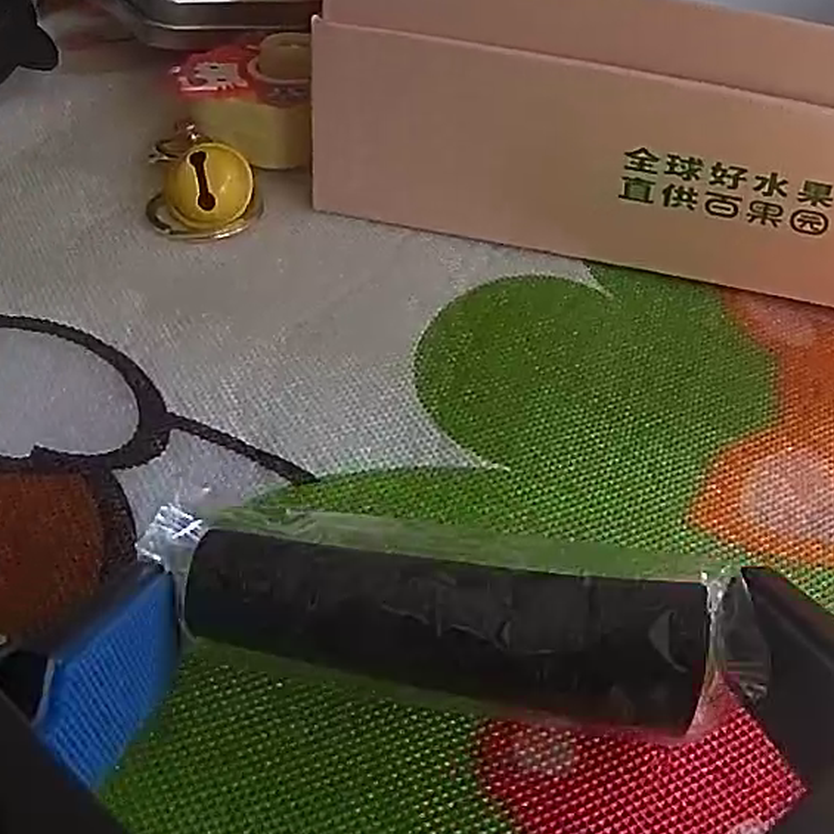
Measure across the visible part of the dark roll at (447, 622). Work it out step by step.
True span ≈ 1.6 cm
Edge pixels: (440, 694), (455, 559)
Span in pixels = √((455 - 440)² + (694 - 559)²) = 136 px
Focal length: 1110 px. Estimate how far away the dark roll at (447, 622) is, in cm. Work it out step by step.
Depth = focal length × true span / span in pixels = 1110 × 1.6 / 136 = 13.1 cm
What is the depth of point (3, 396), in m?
0.21
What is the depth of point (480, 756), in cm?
15.1
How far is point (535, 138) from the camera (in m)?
0.25
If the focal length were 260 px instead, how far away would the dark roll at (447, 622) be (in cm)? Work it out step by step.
Depth = focal length × true span / span in pixels = 260 × 1.6 / 136 = 3.1 cm
